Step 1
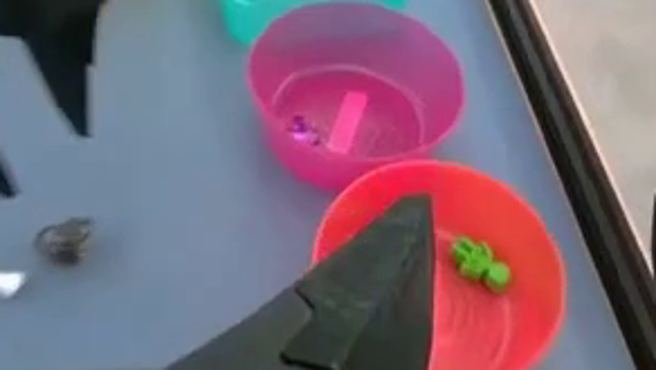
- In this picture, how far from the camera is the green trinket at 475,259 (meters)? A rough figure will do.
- about 0.38 m
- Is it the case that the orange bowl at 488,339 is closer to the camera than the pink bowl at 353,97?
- yes
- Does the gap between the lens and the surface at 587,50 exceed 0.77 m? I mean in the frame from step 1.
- yes
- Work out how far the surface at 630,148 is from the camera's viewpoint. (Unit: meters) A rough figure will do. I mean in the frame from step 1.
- about 1.55 m
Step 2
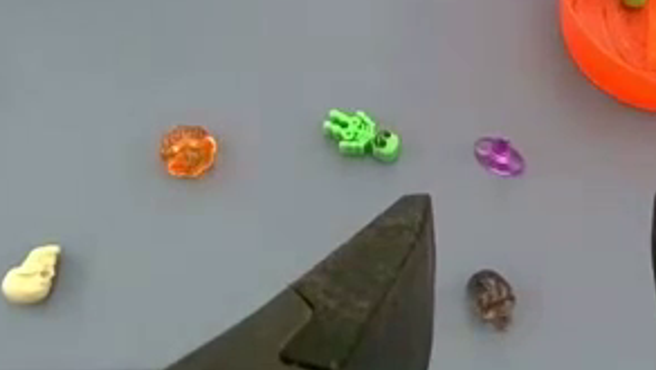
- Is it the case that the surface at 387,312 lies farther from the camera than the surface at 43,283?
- no
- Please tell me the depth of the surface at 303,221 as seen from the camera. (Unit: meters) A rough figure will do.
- about 0.33 m
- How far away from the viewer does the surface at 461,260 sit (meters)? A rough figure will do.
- about 0.31 m
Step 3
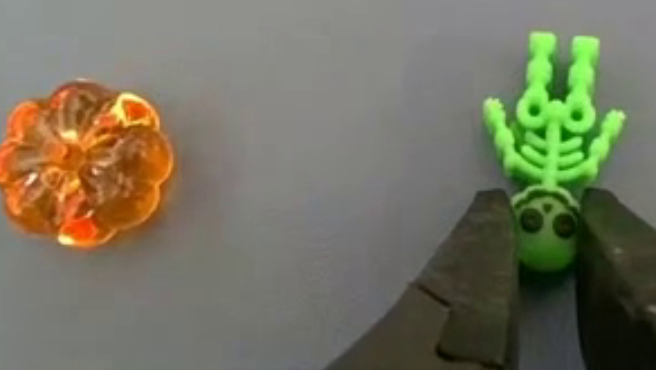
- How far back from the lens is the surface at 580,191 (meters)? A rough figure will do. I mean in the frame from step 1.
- about 0.41 m
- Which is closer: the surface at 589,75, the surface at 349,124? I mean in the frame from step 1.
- the surface at 349,124
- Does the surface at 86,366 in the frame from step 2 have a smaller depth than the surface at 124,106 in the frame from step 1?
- yes
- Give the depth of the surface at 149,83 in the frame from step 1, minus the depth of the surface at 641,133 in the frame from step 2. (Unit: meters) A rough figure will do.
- 0.11 m
